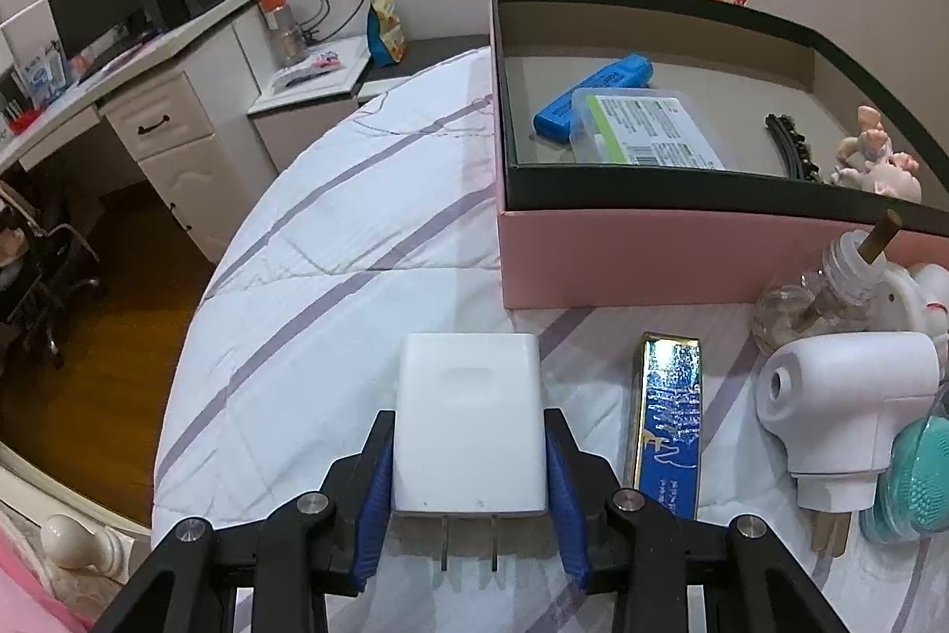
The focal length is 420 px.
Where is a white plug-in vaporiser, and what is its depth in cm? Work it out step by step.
Location: (469, 411)
Edge pixels: (395, 425), (543, 425)
Apparent span = 543 - 395 = 148 px
Physical span ≈ 3.7 cm
Depth = focal length * physical span / apparent span = 420 * 3.7 / 148 = 10.5 cm
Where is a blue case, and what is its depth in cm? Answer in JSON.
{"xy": [633, 70], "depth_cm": 20.1}
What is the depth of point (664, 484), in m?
0.096
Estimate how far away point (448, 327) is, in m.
0.142
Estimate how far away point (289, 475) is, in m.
0.117
